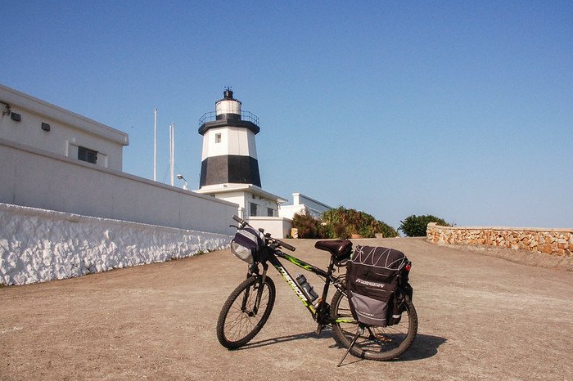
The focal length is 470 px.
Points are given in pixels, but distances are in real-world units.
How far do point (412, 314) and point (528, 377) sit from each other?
41.8 inches

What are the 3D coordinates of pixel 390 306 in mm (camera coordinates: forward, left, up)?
(4315, -950, -1055)

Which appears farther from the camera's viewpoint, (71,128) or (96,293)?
(71,128)

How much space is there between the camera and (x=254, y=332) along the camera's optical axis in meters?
5.00

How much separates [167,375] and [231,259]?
11357mm

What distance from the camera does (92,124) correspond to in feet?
60.9

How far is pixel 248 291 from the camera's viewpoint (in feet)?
16.0

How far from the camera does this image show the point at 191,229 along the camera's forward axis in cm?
1810

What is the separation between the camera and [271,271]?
505 inches

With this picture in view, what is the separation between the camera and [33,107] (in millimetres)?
16084

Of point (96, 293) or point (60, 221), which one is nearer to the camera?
point (96, 293)

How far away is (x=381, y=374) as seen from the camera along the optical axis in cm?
412

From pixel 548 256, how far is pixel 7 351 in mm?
14874

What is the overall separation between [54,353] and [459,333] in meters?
4.38

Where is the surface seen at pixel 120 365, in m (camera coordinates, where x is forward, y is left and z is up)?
(4.21, 1.48, -1.56)

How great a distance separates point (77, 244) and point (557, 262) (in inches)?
532

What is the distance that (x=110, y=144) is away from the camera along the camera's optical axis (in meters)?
19.8

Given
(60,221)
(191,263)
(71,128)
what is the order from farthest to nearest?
(71,128) > (191,263) > (60,221)

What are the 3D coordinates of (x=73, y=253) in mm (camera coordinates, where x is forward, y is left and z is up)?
(11620, 5234, -1539)

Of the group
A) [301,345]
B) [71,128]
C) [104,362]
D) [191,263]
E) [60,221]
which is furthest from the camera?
[71,128]

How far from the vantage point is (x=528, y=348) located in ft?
16.2

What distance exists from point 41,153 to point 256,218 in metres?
17.1

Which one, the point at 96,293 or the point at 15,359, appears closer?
the point at 15,359
